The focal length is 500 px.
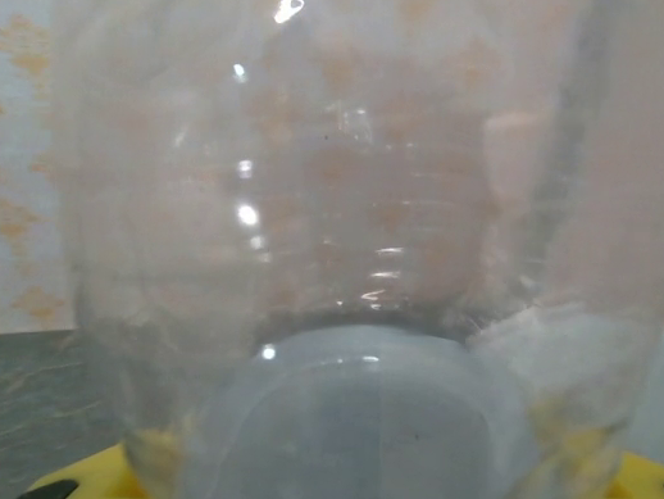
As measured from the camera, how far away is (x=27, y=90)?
0.495 m

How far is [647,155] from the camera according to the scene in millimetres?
412

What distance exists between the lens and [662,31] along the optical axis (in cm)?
42.7

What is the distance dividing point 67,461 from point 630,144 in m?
0.606

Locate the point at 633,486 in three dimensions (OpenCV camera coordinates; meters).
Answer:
(0.038, 0.030, 0.060)

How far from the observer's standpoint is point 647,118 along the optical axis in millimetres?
412

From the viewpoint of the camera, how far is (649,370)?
30.4cm

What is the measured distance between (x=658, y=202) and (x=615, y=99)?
99 millimetres

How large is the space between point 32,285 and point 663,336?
2.138 ft

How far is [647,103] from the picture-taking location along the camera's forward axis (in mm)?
412

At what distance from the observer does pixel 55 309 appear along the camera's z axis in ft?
2.131

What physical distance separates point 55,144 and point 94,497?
54.4 centimetres

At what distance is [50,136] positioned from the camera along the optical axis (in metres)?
0.523

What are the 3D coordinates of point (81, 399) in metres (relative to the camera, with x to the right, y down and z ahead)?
(-0.276, 0.166, 0.576)

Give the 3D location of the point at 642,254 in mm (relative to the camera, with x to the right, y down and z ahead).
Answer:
(268, 5, 412)

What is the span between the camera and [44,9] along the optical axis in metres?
0.456
